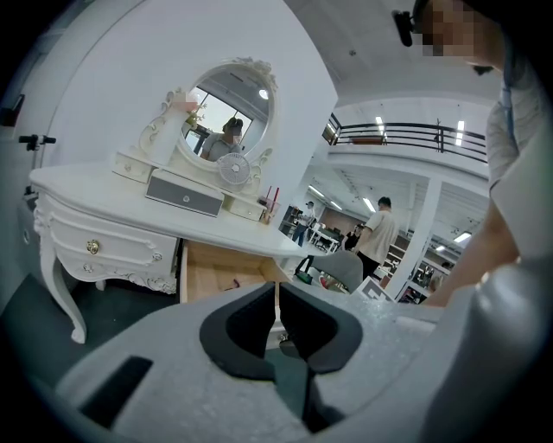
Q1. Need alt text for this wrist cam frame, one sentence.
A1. A gripper's view of an ornate white dressing table in a large, bright indoor space with people in the background.

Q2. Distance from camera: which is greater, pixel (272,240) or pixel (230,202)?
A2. I'd go with pixel (230,202).

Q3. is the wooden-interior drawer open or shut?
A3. Open

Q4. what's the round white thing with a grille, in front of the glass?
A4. It looks like a small fan.

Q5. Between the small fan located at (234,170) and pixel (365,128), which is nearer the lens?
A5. That would be the small fan located at (234,170).

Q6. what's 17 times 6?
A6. 17 times 6 is 102.

